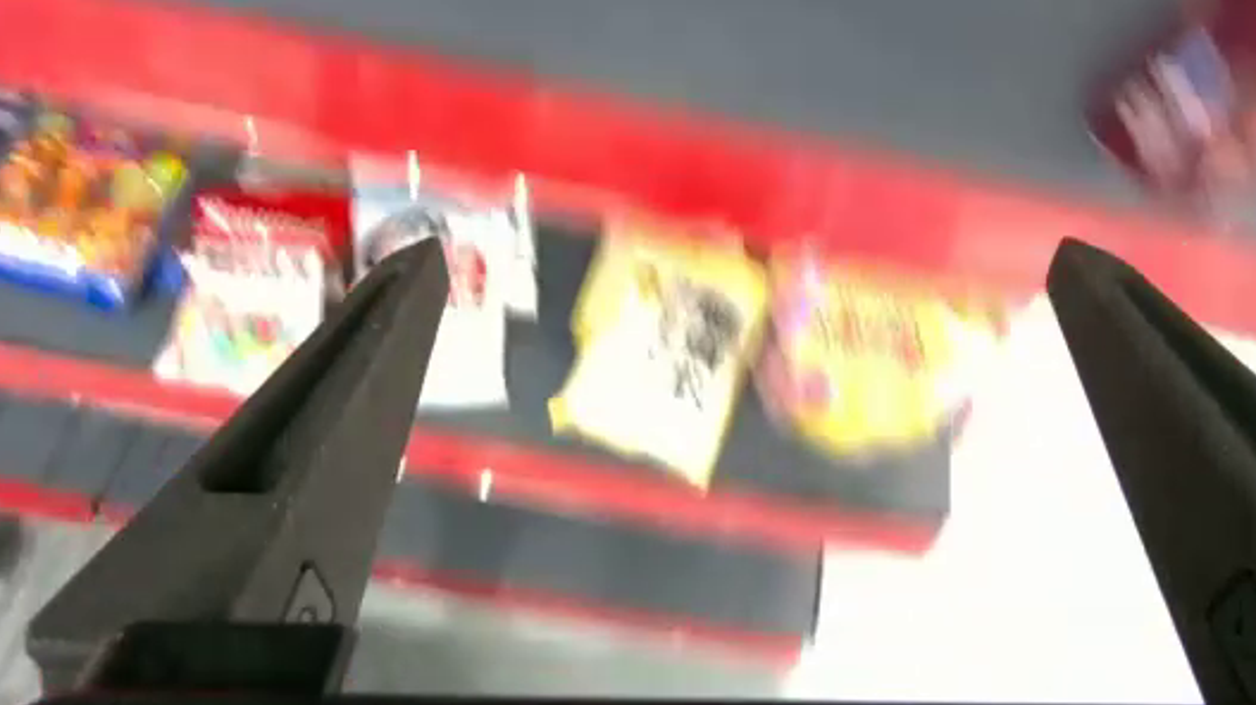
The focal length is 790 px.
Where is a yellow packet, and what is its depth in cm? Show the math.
Position in the image: (673, 296)
Edges: (577, 320), (742, 376)
Span in pixels = √((742 − 577)² + (376 − 320)²) = 174 px
Real span ≈ 14.8 cm
Depth = focal length × real span ÷ span in pixels = 790 × 14.8 ÷ 174 = 67.2 cm
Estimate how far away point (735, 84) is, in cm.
26.4
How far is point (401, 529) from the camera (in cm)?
96.6
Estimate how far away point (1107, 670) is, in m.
1.113
